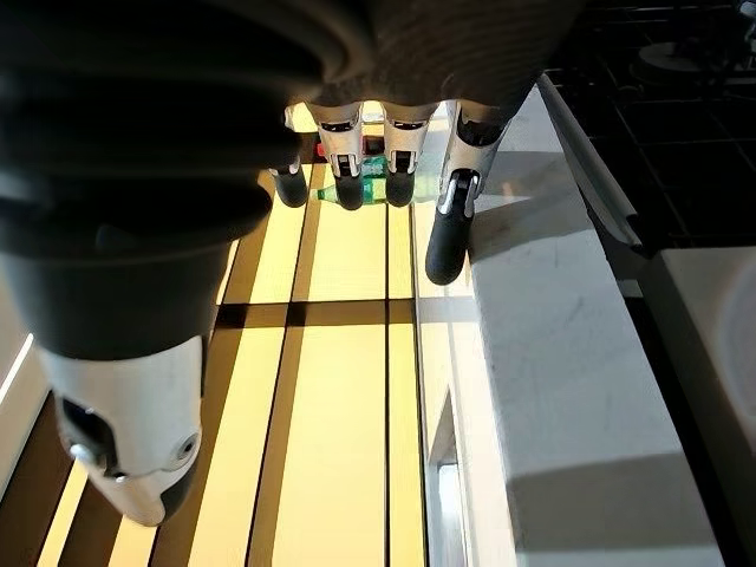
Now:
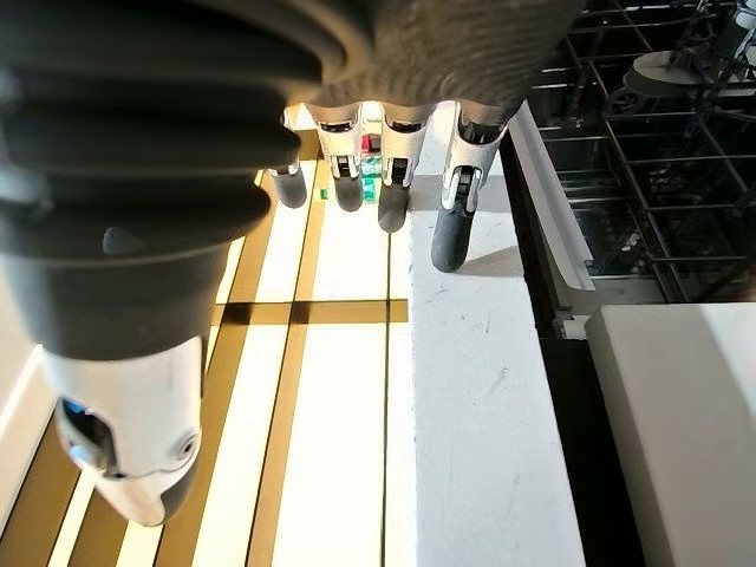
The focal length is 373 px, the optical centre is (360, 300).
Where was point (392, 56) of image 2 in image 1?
on the gripper
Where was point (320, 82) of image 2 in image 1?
on the gripper
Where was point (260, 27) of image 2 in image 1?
on the gripper
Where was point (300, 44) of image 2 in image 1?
on the gripper
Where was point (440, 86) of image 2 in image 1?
on the gripper
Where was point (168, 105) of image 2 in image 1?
on the gripper
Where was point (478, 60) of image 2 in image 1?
on the gripper
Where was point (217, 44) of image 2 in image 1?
on the gripper
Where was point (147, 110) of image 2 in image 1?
on the gripper
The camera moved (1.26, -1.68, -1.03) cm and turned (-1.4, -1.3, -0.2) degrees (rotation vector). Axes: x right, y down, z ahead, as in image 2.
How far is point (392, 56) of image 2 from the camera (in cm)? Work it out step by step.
In image 1: it moves with the camera, so can't triangulate
Estimated depth ≈ 6.1 cm
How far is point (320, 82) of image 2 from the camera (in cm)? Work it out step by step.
In image 1: it moves with the camera, so can't triangulate
Estimated depth ≈ 6.1 cm
